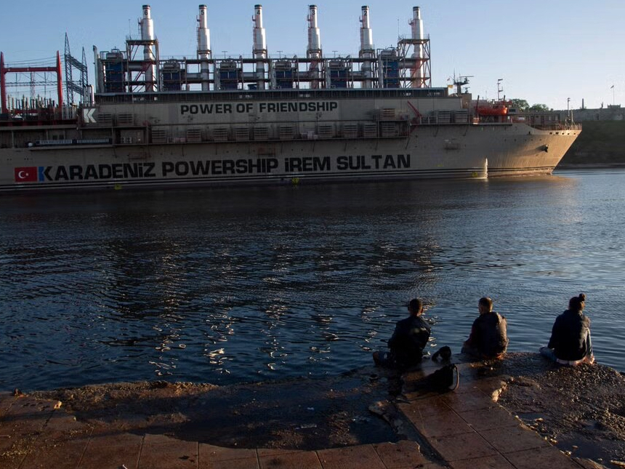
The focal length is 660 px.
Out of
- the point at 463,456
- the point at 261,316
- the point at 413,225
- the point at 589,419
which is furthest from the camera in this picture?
the point at 413,225

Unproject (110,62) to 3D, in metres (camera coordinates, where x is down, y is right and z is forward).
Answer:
(-17.07, -20.05, 65.97)

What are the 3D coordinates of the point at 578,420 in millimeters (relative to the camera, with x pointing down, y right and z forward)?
(2034, 2906, 7260)

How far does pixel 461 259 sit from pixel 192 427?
13.9 metres

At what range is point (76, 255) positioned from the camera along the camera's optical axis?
22823mm

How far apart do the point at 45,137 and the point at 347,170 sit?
28708mm

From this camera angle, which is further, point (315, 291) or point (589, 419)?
point (315, 291)

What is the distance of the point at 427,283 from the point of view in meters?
16.2

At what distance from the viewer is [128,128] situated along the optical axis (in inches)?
2438

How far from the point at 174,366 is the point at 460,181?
56.3 m

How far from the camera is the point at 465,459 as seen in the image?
612 cm

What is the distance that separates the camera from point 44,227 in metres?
32.4

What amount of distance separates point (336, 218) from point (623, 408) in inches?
994

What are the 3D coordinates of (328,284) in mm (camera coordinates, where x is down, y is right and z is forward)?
(1243, 389, 16477)

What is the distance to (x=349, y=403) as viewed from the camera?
26.1ft

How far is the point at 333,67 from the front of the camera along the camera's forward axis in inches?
2650

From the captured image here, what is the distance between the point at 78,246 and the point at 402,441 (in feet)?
68.6

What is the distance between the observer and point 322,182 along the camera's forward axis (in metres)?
65.4

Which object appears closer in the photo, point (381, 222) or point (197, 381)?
point (197, 381)

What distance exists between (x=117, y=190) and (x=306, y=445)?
60.0 meters

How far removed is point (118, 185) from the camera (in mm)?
62957

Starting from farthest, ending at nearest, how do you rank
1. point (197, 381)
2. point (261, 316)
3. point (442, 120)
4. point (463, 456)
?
point (442, 120)
point (261, 316)
point (197, 381)
point (463, 456)

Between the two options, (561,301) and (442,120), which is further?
(442,120)
